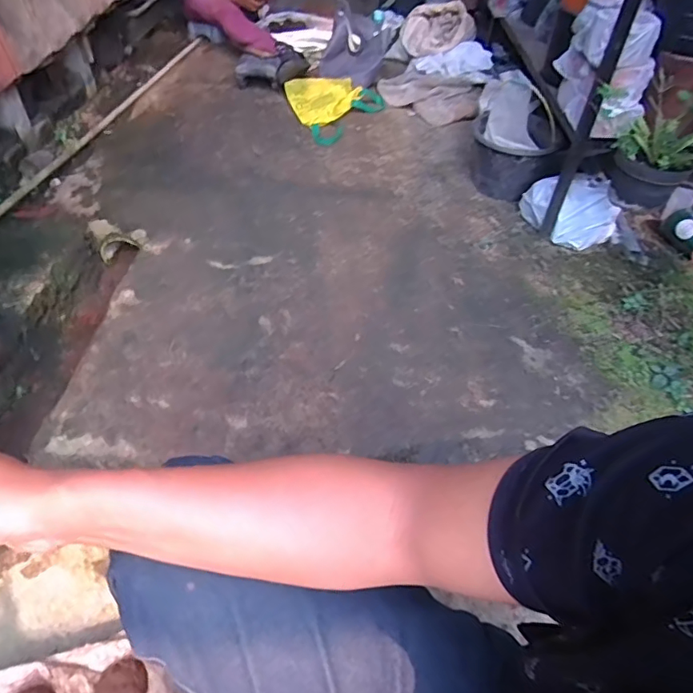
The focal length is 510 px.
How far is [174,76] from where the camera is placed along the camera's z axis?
2335 mm

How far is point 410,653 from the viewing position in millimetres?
402

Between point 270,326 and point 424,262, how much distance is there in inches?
20.03

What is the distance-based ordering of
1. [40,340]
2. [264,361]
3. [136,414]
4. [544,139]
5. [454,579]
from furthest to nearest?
[544,139] > [40,340] > [264,361] > [136,414] > [454,579]

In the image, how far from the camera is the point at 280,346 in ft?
4.012

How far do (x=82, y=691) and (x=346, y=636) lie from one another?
0.516 m

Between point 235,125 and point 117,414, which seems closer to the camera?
point 117,414

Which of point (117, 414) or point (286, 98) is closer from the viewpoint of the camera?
point (117, 414)

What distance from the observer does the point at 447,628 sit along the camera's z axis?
41.1cm

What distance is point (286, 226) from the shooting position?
1602mm

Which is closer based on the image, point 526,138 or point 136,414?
point 136,414

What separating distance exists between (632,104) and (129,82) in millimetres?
2071

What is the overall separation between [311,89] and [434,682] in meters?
2.313

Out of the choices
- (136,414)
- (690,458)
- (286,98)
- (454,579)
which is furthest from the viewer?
(286,98)

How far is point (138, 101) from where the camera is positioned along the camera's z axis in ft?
7.105

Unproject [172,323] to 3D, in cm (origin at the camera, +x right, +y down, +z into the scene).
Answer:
(-42.5, -5.6, 125.4)

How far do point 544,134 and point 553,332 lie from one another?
706mm

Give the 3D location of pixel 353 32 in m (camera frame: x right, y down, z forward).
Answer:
(0.031, -1.428, 2.337)

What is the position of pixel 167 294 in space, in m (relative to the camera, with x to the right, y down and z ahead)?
(-0.461, -0.135, 1.325)

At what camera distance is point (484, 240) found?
61.57 inches

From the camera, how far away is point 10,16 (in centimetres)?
160.9

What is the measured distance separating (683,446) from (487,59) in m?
2.285

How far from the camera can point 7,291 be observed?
1.348m
